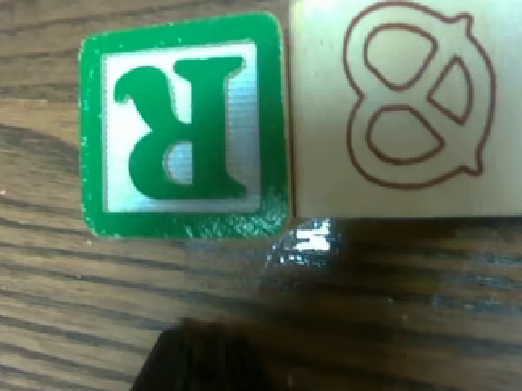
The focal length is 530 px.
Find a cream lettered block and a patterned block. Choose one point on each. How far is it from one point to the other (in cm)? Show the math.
Cream lettered block: pixel (417, 131), depth: about 6.4 cm
Patterned block: pixel (181, 81), depth: about 7.3 cm
Gap in the image plane: about 3.1 cm
Depth gap = 7.3 - 6.4 = 0.9 cm
Total distance = sqrt(gap in the image plane^2 + depth gap^2) = sqrt(3.1^2 + 0.9^2) = 3.2 cm
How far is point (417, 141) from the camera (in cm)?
6.4
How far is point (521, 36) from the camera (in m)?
0.06
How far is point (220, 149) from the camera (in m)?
0.07
